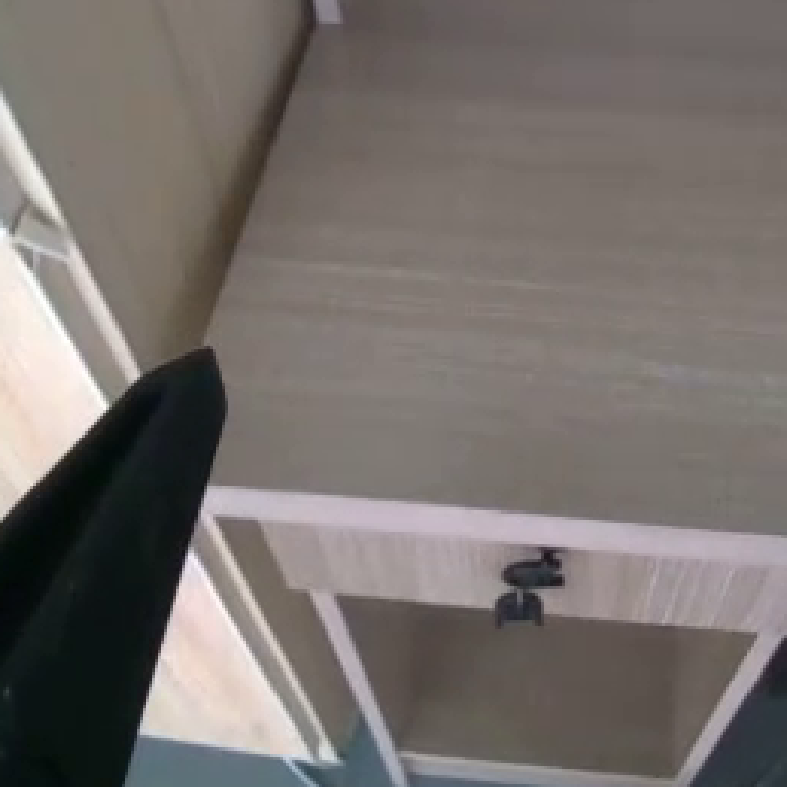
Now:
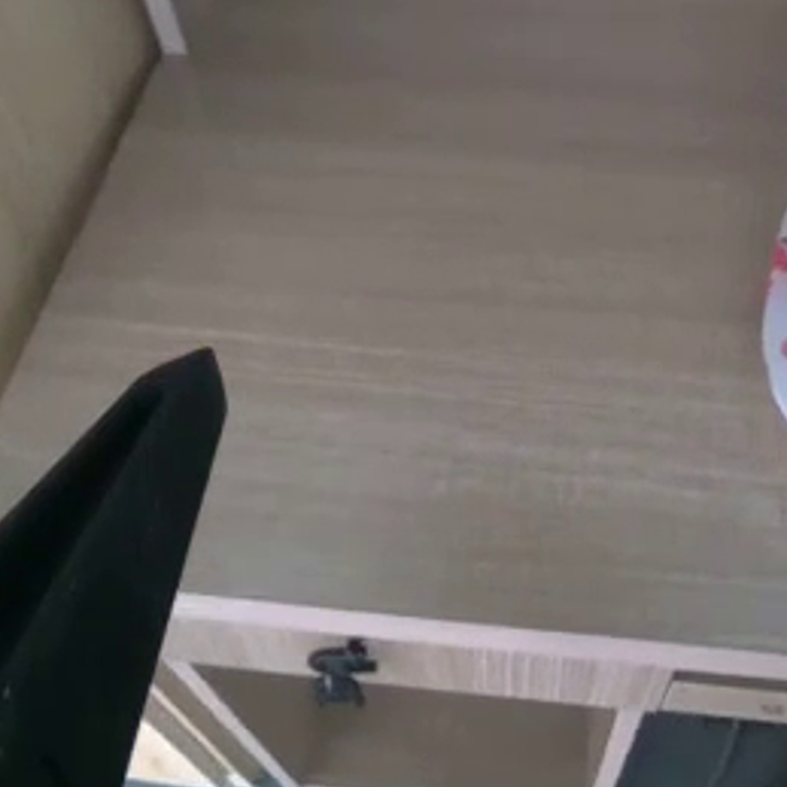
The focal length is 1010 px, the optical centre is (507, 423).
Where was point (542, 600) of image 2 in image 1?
[737, 506]
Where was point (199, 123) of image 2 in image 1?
[359, 85]
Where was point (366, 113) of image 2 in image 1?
[515, 77]
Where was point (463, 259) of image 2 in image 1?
[624, 207]
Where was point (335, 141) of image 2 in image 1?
[490, 102]
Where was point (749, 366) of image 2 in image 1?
out of view
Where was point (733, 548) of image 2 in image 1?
out of view
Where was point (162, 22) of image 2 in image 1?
out of view
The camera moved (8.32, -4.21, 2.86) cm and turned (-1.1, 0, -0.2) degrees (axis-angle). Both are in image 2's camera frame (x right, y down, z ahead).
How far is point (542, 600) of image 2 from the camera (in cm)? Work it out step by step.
In image 1: (737, 506)
Lens distortion: small
With the camera's turn undone = (737, 506) rotated by (1.1, 0, 0.2) degrees = (736, 487)
Disparity in x = 736 - 542 = 194 px
Pixels from centre = 736 - 507 = 229 px
Depth = (focal length * move right - pixels from centre * move ahead) / disparity = (1010 * 8.32 - 229 * 2.86) / 194 = (8403.2 - 654.94) / 194 = 7748.26 / 194 = 39.9 cm
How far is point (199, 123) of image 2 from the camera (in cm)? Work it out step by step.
In image 1: (359, 85)
Lens distortion: small
With the camera's turn undone = (359, 85) rotated by (1.1, 0, 0.2) degrees = (359, 63)
Disparity in x = 359 - 199 = 160 px
Pixels from centre = 359 - 507 = -148 px
Depth = (focal length * move right - pixels from centre * move ahead) / disparity = (1010 * 8.32 - (-148) * 2.86) / 160 = (8403.2 - (-423.28)) / 160 = 8826.48 / 160 = 55.2 cm
